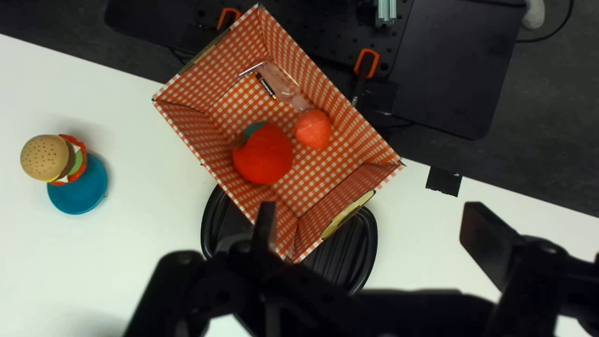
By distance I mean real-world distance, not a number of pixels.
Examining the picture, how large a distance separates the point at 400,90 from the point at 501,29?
0.169 meters

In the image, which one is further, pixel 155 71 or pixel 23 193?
pixel 155 71

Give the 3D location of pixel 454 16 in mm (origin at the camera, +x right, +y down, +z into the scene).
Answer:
(222, -222, 497)

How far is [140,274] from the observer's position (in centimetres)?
53.4

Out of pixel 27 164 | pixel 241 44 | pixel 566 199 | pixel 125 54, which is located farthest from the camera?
pixel 125 54

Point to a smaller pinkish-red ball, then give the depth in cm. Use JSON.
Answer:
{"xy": [313, 128], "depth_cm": 44.8}

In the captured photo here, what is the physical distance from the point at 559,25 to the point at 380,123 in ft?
4.021

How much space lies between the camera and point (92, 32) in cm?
142.5

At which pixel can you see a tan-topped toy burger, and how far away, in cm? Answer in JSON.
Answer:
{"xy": [54, 159], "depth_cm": 49.1}

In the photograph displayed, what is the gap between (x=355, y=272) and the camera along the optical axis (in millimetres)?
501

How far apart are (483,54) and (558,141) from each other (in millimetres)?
1044

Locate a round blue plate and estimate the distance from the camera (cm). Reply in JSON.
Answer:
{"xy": [77, 189], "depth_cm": 54.0}

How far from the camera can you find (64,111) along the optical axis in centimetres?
55.3

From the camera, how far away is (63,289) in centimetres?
54.0

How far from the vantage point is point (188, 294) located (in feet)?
0.306

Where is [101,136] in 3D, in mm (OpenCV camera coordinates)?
(-317, -51, 548)

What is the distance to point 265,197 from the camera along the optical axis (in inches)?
18.29

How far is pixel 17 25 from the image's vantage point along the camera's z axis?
1.445m

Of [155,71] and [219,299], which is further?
[155,71]

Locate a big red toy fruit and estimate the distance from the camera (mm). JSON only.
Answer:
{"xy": [264, 154], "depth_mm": 429}

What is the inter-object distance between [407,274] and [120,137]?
0.494 metres
